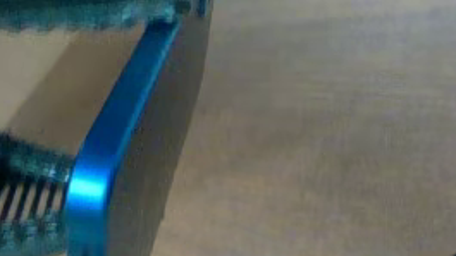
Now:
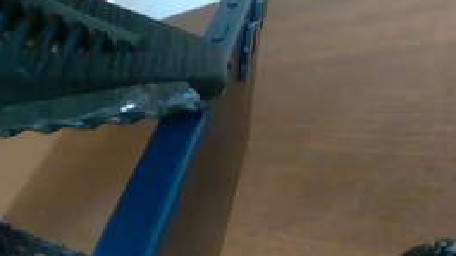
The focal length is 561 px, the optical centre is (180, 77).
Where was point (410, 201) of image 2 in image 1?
[365, 154]
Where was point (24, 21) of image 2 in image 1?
moved
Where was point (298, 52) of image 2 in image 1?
[268, 15]
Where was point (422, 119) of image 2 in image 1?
[380, 81]
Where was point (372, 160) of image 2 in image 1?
[333, 117]
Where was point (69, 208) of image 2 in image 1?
hidden
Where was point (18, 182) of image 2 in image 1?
out of view
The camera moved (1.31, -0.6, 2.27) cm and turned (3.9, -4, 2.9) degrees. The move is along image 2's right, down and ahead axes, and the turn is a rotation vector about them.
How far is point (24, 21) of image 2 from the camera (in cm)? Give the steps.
Same point in image 1: it moved, so can't triangulate
Depth ~ 10.5 cm
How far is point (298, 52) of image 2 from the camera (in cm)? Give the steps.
Same point in image 1: (268, 15)
Lens distortion: small
Without the rotation = (268, 15) rotated by (-3.9, 4, -2.9) degrees = (306, 47)
Shift in x = 306 - 298 = 8 px, too small to triangulate
Depth ~ 55.7 cm
